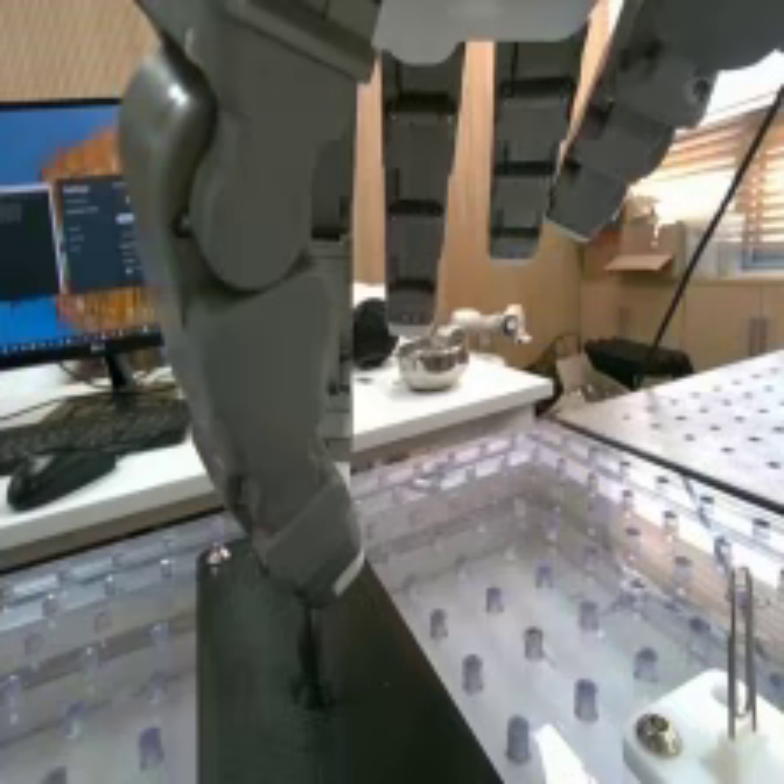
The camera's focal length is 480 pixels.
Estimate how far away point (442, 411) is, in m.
0.66
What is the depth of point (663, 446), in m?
0.30
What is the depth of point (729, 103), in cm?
256.4
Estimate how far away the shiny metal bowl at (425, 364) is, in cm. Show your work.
True size ≈ 11.0 cm
Edge pixels: (401, 373), (467, 351)
Size in pixels = sqrt((467 - 401)^2 + (373 - 351)^2) = 70 px
Depth = focal length * true size / size in pixels = 480 * 11.0 / 70 = 75.4 cm
